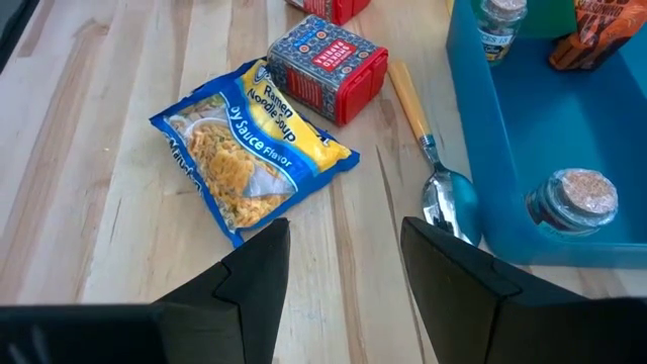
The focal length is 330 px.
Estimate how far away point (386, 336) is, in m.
0.208
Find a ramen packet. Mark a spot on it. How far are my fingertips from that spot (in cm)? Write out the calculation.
Where the fingertips would meet: pixel (354, 236), depth ≈ 10.9 cm
Ramen packet: pixel (248, 147), depth ≈ 24.0 cm
Forward = object depth − fingertip depth = 24.0 − 10.9 = 13.1 cm
Right of the fingertips ≈ -6.4 cm
Down from the fingertips ≈ -4.3 cm
Total distance = √(forward² + right² + down²) = √(13.1² + (-6.4)² + (-4.3)²) = 15.2 cm
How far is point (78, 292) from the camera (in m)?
0.226
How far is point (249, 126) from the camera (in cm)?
24.9
